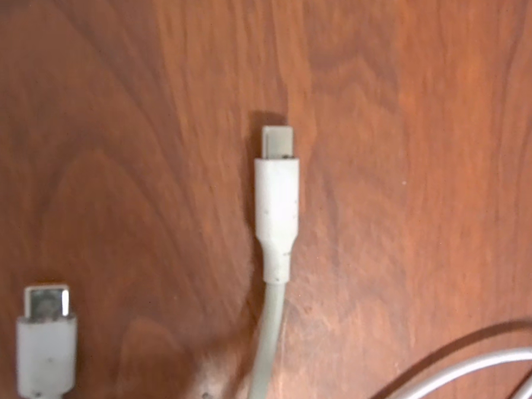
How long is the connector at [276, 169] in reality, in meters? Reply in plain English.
It's about 0.037 metres long.
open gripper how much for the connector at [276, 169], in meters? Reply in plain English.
Roughly 0.011 metres.
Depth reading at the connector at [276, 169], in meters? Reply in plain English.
It's 0.095 metres away.
